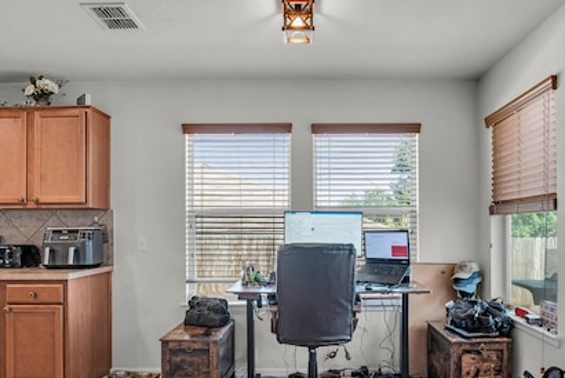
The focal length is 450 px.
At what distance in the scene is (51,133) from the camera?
3686mm

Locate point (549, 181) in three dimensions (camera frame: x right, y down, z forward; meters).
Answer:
(1.60, -0.05, 2.62)

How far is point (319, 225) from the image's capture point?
3.54 m

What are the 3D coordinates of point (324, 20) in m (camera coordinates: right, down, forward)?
(0.26, -1.01, 2.83)

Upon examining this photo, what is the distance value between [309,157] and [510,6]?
1.82m

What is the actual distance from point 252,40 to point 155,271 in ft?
6.63

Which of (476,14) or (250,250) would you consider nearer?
(476,14)

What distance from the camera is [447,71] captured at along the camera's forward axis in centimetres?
363

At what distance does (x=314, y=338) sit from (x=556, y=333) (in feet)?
4.73

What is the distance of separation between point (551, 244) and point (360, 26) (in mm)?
1805

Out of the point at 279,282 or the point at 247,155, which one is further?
the point at 247,155

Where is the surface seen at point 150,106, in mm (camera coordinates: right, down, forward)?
(-1091, -674, 3981)

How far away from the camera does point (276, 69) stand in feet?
12.1

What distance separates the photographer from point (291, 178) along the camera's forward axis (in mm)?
3842

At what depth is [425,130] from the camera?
12.5 feet

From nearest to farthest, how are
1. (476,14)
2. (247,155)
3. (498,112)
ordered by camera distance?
(476,14), (498,112), (247,155)

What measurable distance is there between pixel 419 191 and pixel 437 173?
21 centimetres

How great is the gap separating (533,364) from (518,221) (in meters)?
1.03

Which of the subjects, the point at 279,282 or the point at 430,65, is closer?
the point at 279,282

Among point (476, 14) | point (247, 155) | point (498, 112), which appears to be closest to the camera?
point (476, 14)

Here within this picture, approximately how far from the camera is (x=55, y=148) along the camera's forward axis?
367cm

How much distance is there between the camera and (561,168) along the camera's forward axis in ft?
8.08

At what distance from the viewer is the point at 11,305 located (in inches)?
129
